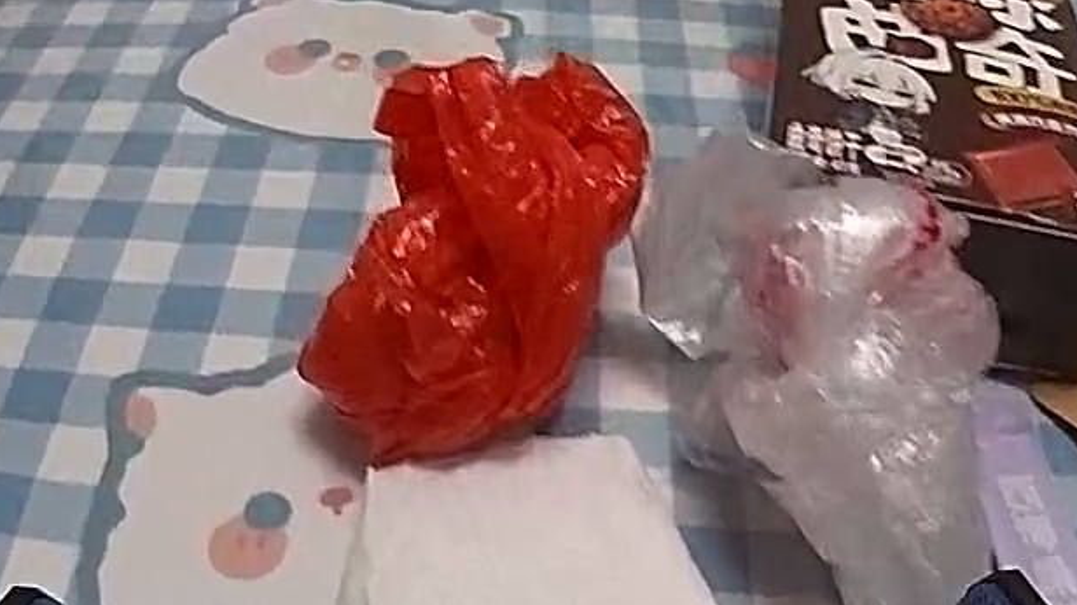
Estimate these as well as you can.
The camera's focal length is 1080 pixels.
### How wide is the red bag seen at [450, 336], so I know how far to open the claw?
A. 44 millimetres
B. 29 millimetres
A

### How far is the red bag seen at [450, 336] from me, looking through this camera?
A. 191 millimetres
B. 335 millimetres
A

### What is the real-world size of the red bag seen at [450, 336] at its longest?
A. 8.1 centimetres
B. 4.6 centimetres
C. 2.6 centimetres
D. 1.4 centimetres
A

